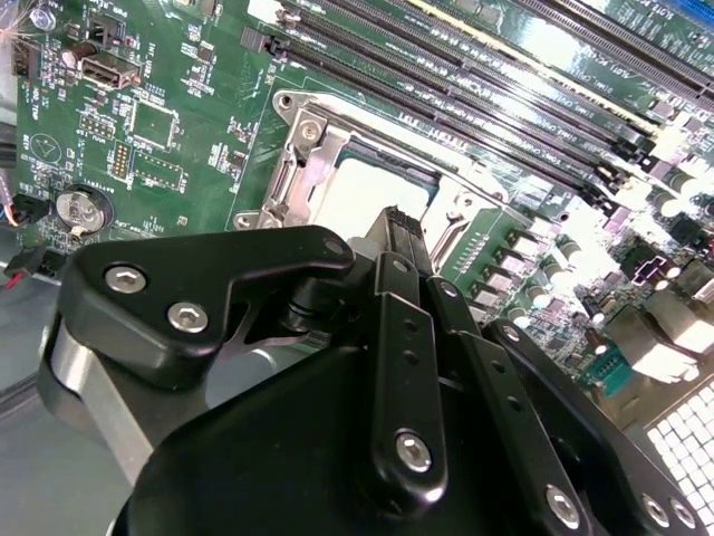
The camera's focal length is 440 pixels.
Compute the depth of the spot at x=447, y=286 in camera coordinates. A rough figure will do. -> 129 mm
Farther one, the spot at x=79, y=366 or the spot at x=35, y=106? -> the spot at x=35, y=106
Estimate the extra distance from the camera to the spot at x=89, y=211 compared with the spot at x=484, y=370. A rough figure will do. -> 99 mm
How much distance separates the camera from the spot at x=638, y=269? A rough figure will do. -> 190 mm
